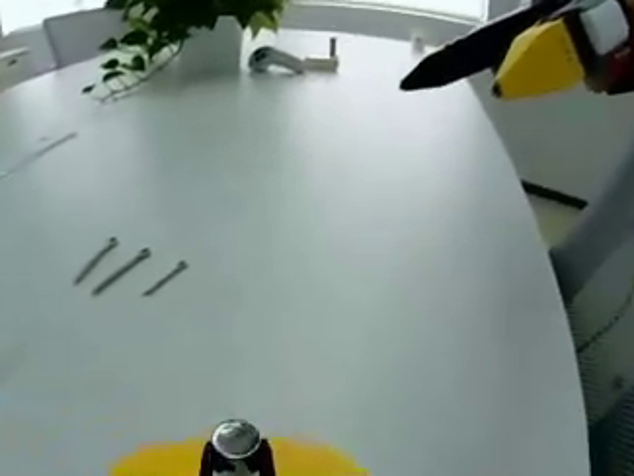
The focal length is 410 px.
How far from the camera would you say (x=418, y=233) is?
0.326 metres

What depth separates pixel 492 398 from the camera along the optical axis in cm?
19.5

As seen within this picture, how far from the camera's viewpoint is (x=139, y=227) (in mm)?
301

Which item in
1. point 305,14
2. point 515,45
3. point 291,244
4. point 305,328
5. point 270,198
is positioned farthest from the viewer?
point 305,14

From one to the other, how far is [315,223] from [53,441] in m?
0.237

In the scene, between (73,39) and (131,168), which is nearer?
(131,168)

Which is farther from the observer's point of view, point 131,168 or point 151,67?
point 151,67

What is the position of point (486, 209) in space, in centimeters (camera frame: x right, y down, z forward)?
(16.3, -2.8, 37.1)

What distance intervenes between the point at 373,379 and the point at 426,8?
2.448 m

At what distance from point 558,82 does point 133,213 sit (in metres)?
0.311

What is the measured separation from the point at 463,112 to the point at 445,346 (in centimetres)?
57.1

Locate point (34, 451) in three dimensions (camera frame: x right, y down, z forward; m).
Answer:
(-0.124, 0.099, 0.138)

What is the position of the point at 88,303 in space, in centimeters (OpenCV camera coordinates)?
(-13.9, 4.0, 22.5)

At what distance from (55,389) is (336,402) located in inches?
5.62

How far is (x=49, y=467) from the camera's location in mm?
134

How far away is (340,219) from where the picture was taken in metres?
0.332

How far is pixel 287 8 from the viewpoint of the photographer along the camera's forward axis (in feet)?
7.455

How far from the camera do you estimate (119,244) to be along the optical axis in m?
0.280

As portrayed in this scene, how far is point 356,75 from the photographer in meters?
0.872

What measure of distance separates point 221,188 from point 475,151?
336 mm

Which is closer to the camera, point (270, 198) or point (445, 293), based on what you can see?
point (445, 293)

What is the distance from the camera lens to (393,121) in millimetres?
574

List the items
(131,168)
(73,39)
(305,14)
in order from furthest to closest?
1. (305,14)
2. (73,39)
3. (131,168)
